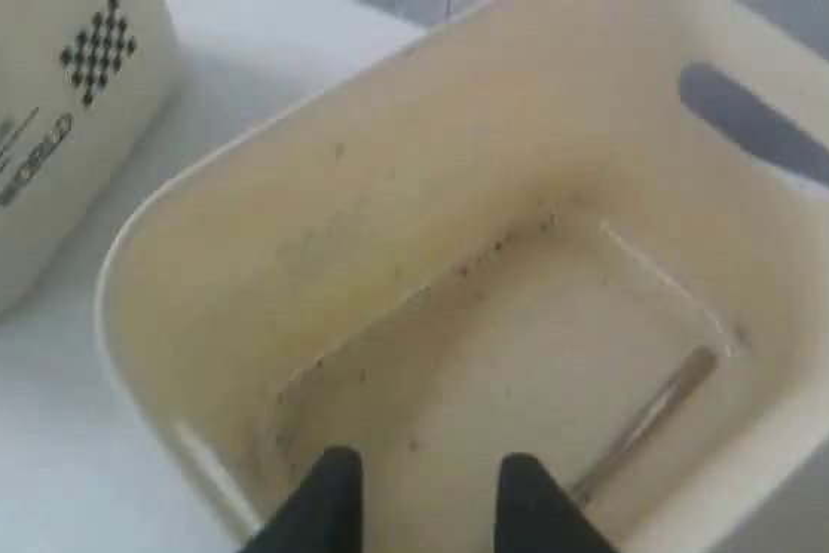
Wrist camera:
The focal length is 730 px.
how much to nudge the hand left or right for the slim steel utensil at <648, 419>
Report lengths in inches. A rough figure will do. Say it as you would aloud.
Right: four inches.
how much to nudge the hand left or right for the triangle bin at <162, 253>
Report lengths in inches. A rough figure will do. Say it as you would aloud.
Left: three inches.
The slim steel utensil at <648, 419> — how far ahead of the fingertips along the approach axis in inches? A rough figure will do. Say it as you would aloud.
Eight inches.
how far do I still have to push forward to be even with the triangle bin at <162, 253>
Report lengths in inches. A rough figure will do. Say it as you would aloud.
Five inches.
